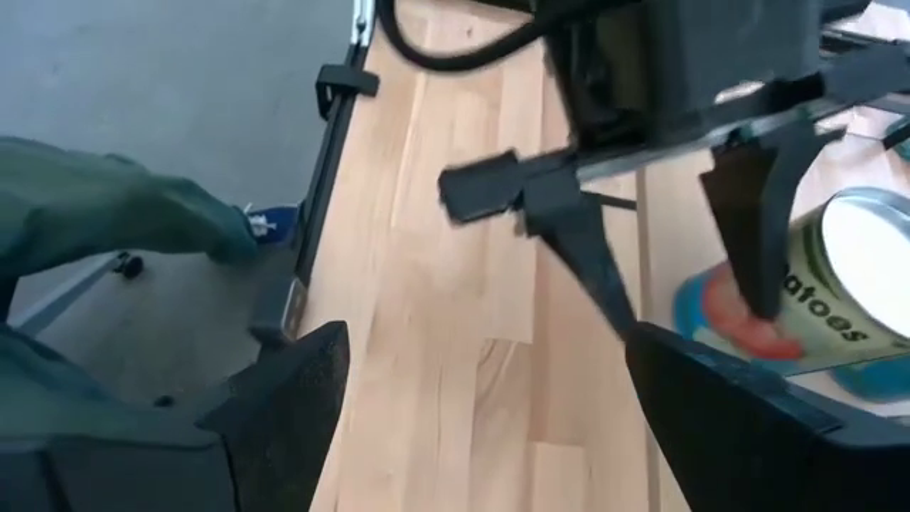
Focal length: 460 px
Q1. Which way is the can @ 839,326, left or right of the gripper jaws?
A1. Right

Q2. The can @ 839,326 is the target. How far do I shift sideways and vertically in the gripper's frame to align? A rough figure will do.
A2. Right: 14 centimeters, down: 3 centimeters

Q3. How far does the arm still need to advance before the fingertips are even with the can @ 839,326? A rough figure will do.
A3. 6 centimeters

